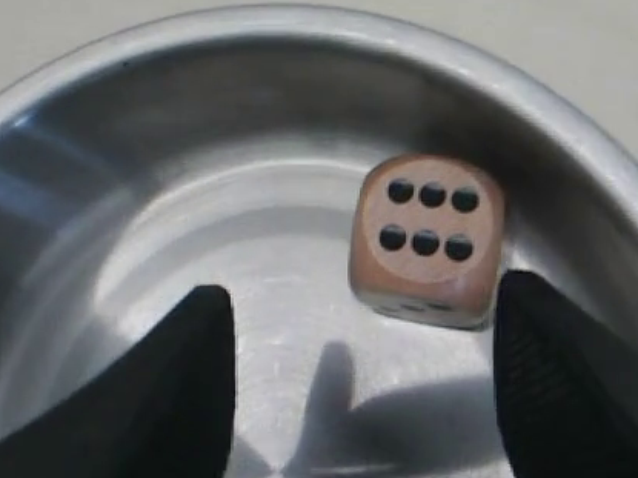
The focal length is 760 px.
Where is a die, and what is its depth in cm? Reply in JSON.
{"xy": [425, 248], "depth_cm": 14.3}
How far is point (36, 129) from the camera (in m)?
0.156
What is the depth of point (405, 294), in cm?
14.4
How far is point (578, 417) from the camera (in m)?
0.083
